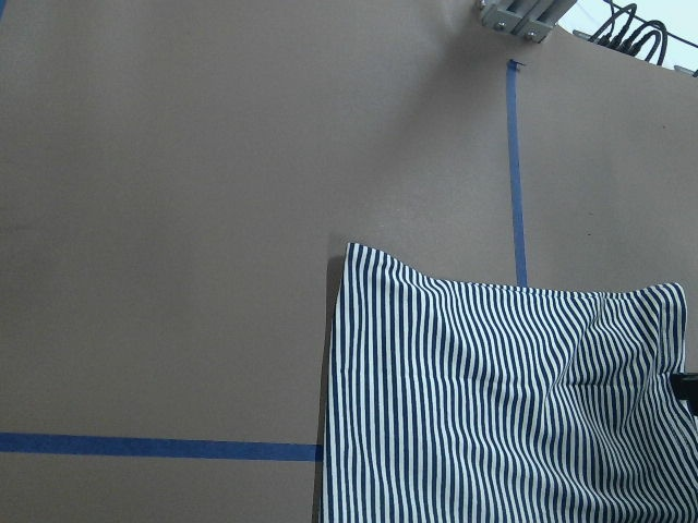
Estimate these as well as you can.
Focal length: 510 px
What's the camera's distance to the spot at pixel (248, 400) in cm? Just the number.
31.5
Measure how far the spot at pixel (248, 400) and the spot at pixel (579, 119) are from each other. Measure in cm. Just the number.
39.2
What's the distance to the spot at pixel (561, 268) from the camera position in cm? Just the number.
42.2
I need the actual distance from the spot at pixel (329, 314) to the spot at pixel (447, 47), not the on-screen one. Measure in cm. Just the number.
26.7
